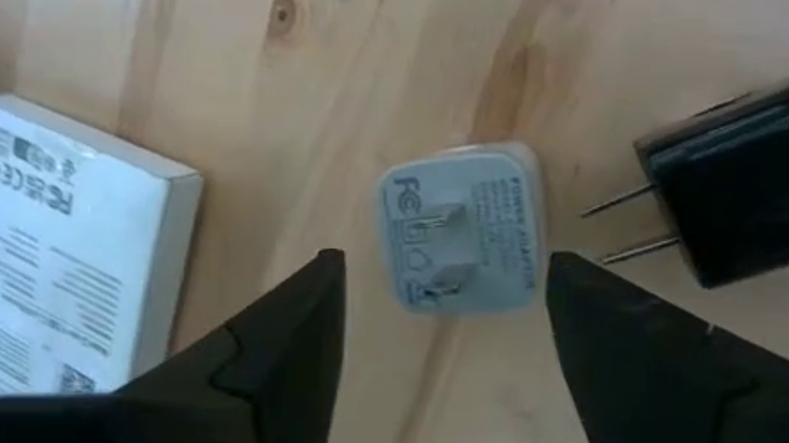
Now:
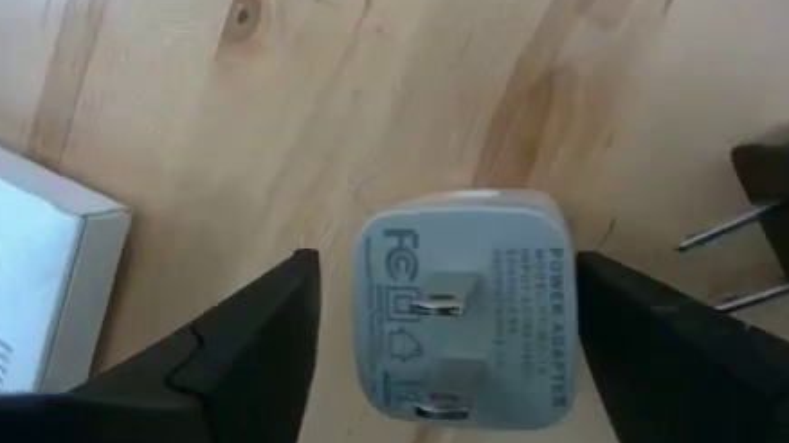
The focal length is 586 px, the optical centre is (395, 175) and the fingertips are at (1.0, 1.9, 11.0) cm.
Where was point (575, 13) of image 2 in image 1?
[543, 2]
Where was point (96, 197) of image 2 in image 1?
[177, 165]
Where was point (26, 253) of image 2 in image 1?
[126, 209]
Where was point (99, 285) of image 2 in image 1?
[183, 232]
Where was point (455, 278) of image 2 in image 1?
[446, 207]
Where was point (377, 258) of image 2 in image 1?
[391, 201]
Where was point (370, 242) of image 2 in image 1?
[385, 190]
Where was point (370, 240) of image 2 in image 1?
[385, 189]
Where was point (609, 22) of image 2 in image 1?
[570, 8]
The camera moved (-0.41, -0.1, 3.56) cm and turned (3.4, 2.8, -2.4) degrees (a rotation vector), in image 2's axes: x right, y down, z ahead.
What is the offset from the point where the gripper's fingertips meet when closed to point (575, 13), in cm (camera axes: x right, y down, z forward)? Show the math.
Same point in image 1: (543, 2)
Lens distortion: small
Without the rotation = (543, 2) rotated by (-3.4, -2.8, 2.4) degrees = (517, 46)
Parallax in x = 517 − 575 = -58 px
Pixels from centre = 517 − 395 = 122 px
Depth = (focal length × move right − pixels from centre × move ahead) / parallax = (586 × (-0.41) − 122 × 3.56) / (-58) = (-240.26 − 434.32) / (-58) = -674.58 / (-58) = 11.6 cm
Right of the camera = (x − centre x) × depth / focal length = (575 − 395) × 11.6 / 586 = 3.6 cm
Down from the camera = (y − centre y) × depth / focal length = (13 − 175) × 11.6 / 586 = -3.2 cm
Offset = (right, down, depth) − fingertips = (3.6, -3.2, 11.6) − (1.0, 1.9, 11.0) = (2.6, -5.1, 0.6) cm
Between the fingers? no
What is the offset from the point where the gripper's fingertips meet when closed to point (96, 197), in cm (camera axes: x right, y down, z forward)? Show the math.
Same point in image 1: (177, 165)
Lens distortion: small
Without the rotation = (177, 165) rotated by (-3.4, -2.8, 2.4) degrees = (144, 190)
Parallax in x = 144 − 96 = 48 px
Pixels from centre = 144 − 395 = -251 px
Depth = (focal length × move right − pixels from centre × move ahead) / parallax = (586 × (-0.41) − (-251) × 3.56) / 48 = (-240.26 − (-893.56)) / 48 = 653.3 / 48 = 13.6 cm
Right of the camera = (x − centre x) × depth / focal length = (96 − 395) × 13.6 / 586 = -6.9 cm
Down from the camera = (y − centre y) × depth / focal length = (197 − 175) × 13.6 / 586 = 0.5 cm
Offset = (right, down, depth) − fingertips = (-6.9, 0.5, 13.6) − (1.0, 1.9, 11.0) = (-7.9, -1.4, 2.6) cm
Between the fingers? no
